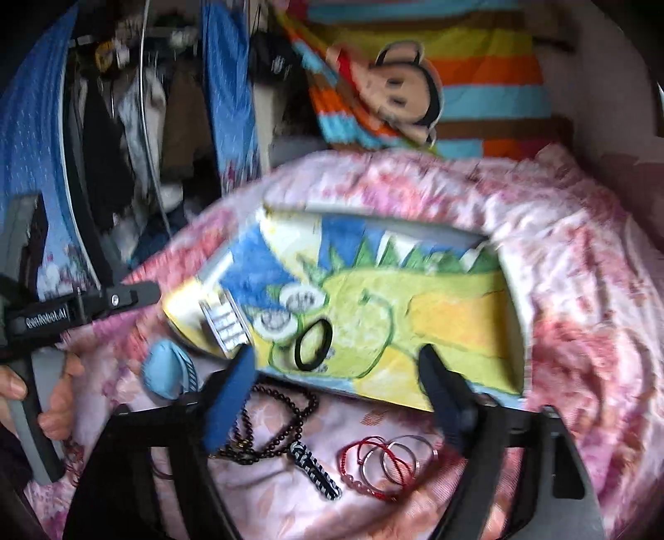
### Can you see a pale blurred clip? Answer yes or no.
Yes.

